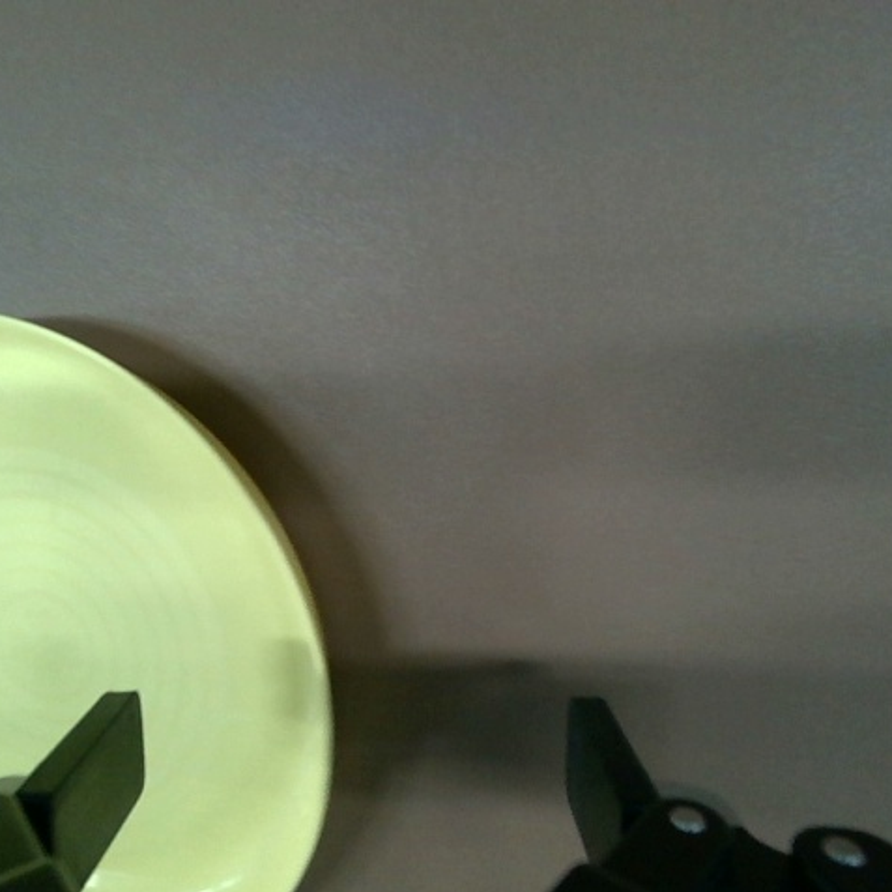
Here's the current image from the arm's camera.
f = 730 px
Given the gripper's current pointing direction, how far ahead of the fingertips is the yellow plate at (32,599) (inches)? I'd say 1.1 in.
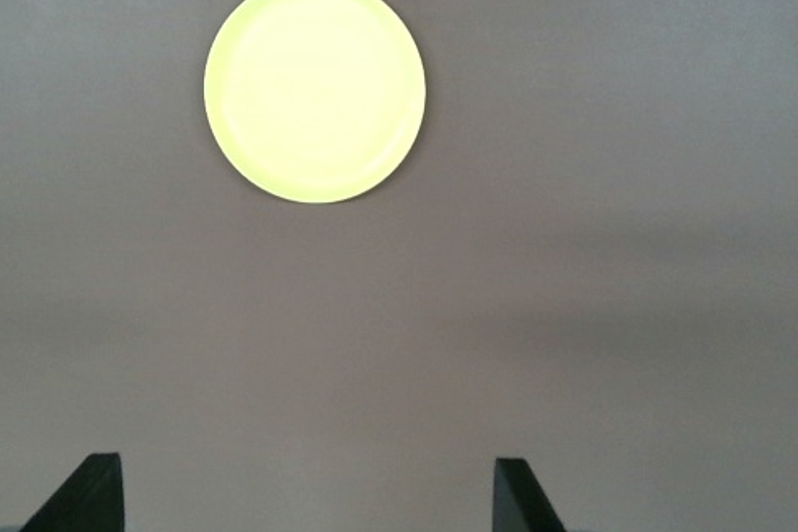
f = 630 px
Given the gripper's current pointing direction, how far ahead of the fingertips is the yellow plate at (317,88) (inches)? I'd say 15.6 in.
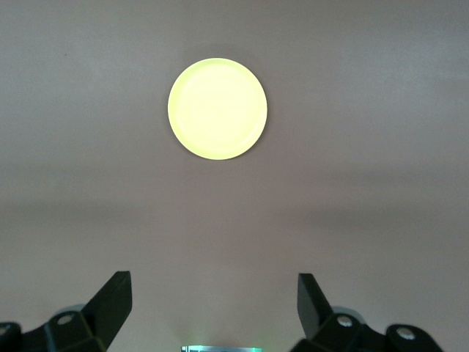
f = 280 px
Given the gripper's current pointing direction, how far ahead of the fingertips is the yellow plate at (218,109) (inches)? I'd say 15.6 in.
